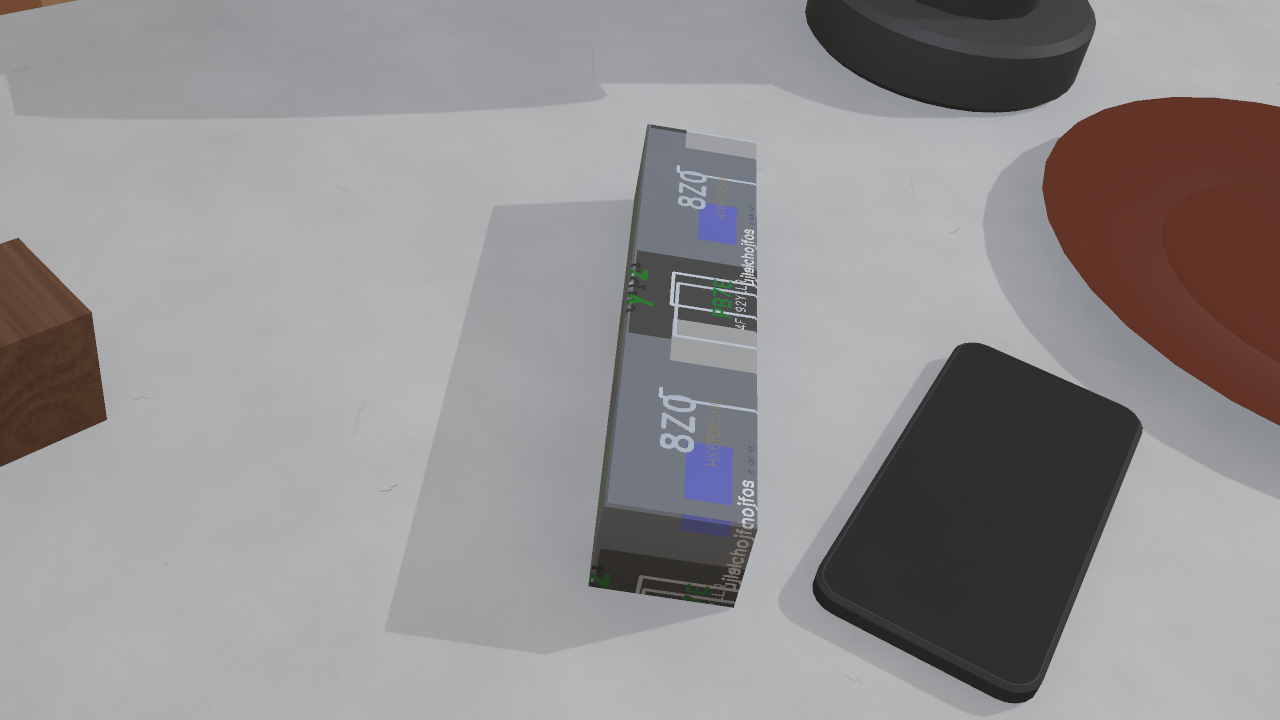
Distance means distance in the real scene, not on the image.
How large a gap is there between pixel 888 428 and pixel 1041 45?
256mm

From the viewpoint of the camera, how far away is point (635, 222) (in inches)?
19.18

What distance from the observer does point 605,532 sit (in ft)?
1.257

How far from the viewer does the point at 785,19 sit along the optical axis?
0.695 metres

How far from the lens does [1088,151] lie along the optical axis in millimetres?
610

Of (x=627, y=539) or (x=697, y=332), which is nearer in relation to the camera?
(x=627, y=539)

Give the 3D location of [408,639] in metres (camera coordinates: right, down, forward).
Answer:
(-0.063, 0.077, 0.376)

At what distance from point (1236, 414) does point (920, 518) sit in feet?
0.511

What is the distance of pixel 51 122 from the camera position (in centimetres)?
53.3

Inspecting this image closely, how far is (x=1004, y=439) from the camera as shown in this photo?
0.463 m

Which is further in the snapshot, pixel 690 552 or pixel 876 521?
pixel 876 521

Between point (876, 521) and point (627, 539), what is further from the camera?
point (876, 521)

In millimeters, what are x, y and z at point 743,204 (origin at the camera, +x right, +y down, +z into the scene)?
(37, -56, 497)

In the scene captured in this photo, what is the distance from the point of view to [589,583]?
1.304 feet

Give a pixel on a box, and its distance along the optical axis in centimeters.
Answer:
[684, 378], 42.0 centimeters

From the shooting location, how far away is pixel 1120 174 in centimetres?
60.5

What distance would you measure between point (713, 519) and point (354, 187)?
0.229 meters

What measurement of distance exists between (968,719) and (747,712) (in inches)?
2.49
